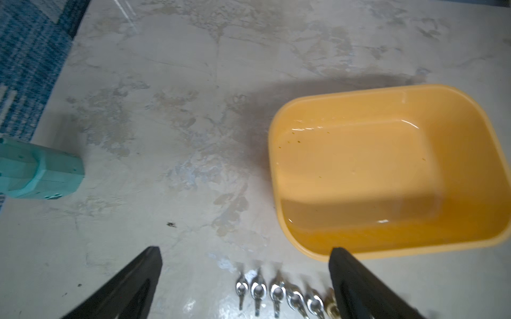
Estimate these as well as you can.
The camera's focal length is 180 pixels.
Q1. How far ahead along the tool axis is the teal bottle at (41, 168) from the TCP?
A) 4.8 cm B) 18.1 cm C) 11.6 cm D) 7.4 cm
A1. C

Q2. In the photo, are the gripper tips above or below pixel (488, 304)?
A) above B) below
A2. A

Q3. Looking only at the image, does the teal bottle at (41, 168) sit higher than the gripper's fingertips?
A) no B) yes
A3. B

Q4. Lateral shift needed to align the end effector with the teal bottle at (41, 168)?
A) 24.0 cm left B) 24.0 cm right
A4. A

